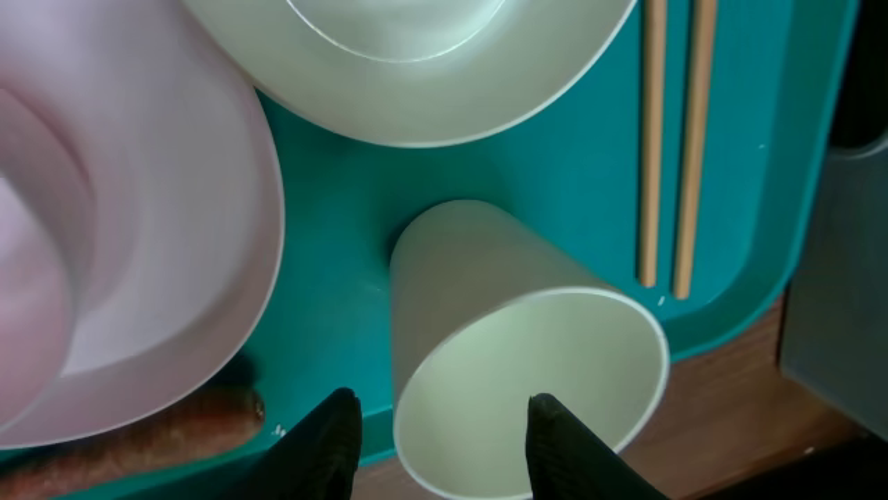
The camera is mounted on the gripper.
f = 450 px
The side-to-side move that centers the gripper on the carrot is ninety millimetres left.
The distance separating the white bowl at x=439, y=102 from the fingertips is eighty-nine millimetres.
Relative to the end effector, the pink-white plate at x=113, y=64 falls on the left.
In this image, the depth of the pink-white plate at x=113, y=64 is roughly one hundred thirty-three millimetres.
In the wrist camera image, the vertical offset of the carrot from the gripper's pointing line is sixty-three millimetres down.
The forward offset of the carrot from the gripper's fingertips along the tool axis is fifty-five millimetres.
